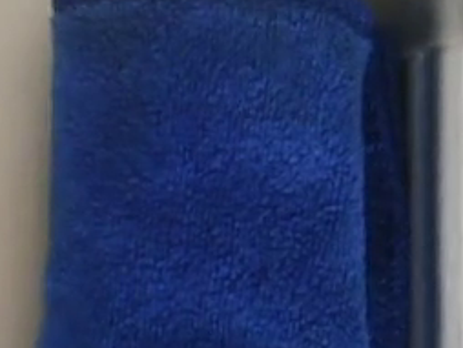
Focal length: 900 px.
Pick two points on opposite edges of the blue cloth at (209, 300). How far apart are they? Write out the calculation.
Actual size ≈ 7.7 cm
Edge pixels: (45, 291), (407, 313)
Apparent size = sqrt((407 - 45)^2 + (313 - 291)^2) = 363 px
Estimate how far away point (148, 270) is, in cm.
16.5
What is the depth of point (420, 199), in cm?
19.1
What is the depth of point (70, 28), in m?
0.176
